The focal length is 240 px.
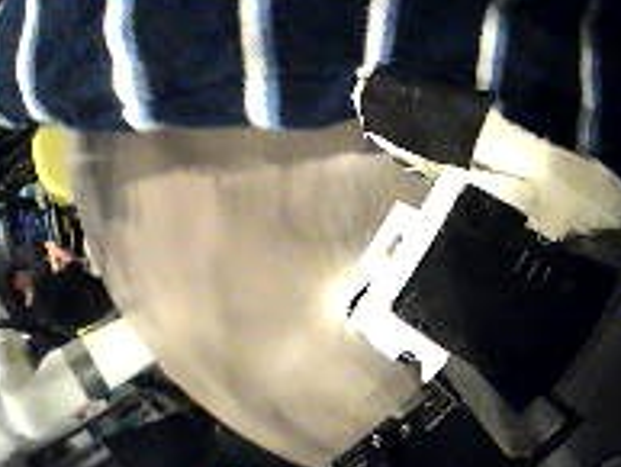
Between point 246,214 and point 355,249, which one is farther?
point 246,214

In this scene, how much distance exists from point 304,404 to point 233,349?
2.02 inches

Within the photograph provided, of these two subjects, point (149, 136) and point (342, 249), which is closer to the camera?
point (342, 249)

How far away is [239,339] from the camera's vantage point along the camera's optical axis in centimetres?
13.0

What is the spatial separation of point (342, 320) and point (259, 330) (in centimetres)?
4.9

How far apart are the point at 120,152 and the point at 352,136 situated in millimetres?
188

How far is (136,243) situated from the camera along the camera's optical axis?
17.2cm

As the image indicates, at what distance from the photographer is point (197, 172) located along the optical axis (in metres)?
0.110

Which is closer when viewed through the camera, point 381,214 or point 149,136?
point 381,214

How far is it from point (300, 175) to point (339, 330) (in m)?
0.061

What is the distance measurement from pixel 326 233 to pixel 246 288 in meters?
0.053

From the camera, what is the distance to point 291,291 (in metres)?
0.099

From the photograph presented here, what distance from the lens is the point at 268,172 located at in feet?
0.291

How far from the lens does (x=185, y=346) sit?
17.7 cm

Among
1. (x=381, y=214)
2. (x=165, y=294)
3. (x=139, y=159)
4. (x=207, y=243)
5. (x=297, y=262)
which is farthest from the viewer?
(x=165, y=294)

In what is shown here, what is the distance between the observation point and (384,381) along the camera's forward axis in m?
0.089

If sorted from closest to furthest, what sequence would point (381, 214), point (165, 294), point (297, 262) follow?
point (381, 214), point (297, 262), point (165, 294)

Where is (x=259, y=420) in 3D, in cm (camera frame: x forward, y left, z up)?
(15.6, 4.1, -14.0)

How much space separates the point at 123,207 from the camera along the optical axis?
0.173m

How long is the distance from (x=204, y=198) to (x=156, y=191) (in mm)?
52

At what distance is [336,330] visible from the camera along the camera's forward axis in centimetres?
9.3

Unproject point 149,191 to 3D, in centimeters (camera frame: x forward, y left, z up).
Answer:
(14.1, 10.5, 2.5)

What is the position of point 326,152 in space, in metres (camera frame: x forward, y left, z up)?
(0.075, -0.005, 0.026)
